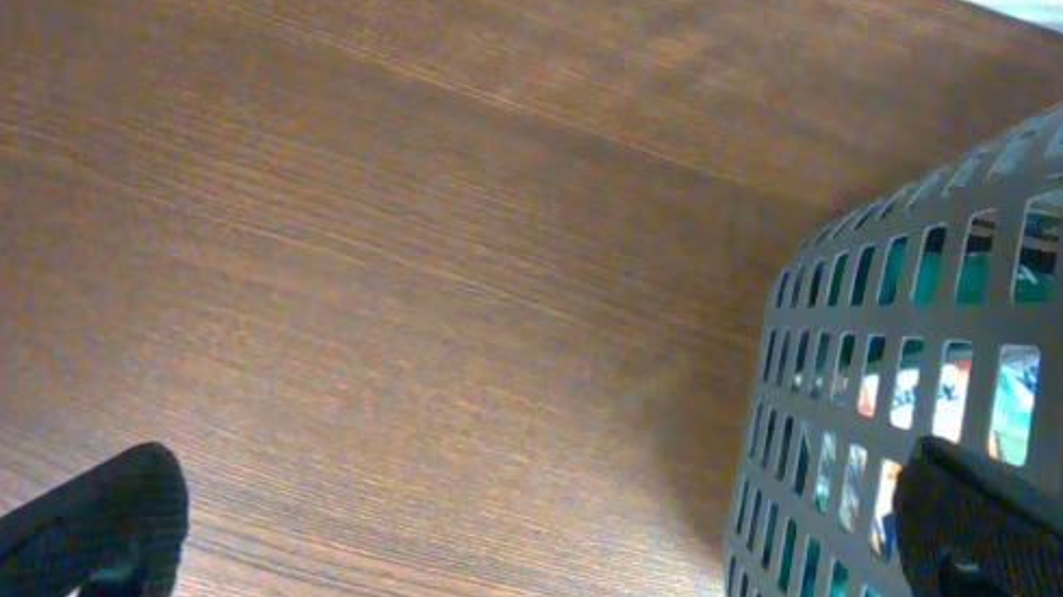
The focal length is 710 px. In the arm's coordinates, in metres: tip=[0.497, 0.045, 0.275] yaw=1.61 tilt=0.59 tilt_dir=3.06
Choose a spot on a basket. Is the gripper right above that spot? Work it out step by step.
Basket: at (949, 331)
Spot straight below the gripper: (510, 362)
Gap right in the image ≈ 0.106 m
Gap up in the image ≈ 0.020 m
Image right, in the arm's axes = (cos(yaw), sin(yaw)) = (cos(1.61), sin(1.61)) = (-0.039, 0.999)
Image up, in the arm's axes = (-sin(yaw), cos(yaw)) = (-0.999, -0.039)
Move = gap right * image right + gap up * image up = 0.106 * (-0.039, 0.999) + 0.020 * (-0.999, -0.039) = (-0.024, 0.105) m
Goal = tip + move = (0.497, 0.045) + (-0.024, 0.105) = (0.473, 0.150) m
Length of the move = sqrt((-0.024)^2 + 0.105^2) = 0.108 m
Lined up (within 0.02 m)? 0.108 >= 0.02, so no
